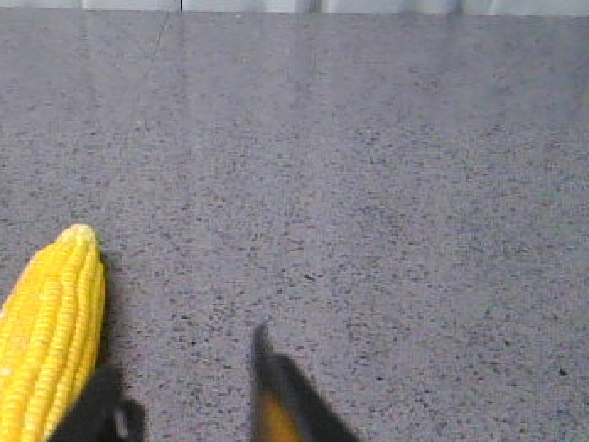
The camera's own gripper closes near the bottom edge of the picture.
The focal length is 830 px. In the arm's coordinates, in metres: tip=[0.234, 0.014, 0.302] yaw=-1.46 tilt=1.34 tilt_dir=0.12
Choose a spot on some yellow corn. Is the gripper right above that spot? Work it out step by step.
Yellow corn: pixel (34, 363)
Where the gripper would land: below the image
Error right in the image ≈ -0.071 m
Error up in the image ≈ 0.162 m
Image right, in the arm's axes = (cos(yaw), sin(yaw)) = (cos(-1.46), sin(-1.46)) = (0.111, -0.994)
Image up, in the arm's axes = (-sin(yaw), cos(yaw)) = (0.994, 0.111)
Move = error right · image right + error up · image up = -0.071 · (0.111, -0.994) + 0.162 · (0.994, 0.111) = (0.153, 0.089) m
New position = tip + move = (0.234, 0.014) + (0.153, 0.089) = (0.387, 0.103) m
Distance to move = √(0.153² + 0.089²) = 0.177 m
Lined up (within 0.02 m)? 0.177 ≥ 0.02, so no
